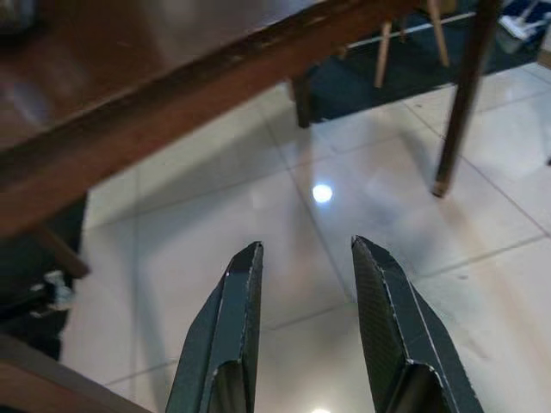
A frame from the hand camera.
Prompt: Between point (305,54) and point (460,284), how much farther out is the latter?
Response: Close to 18.1 inches.

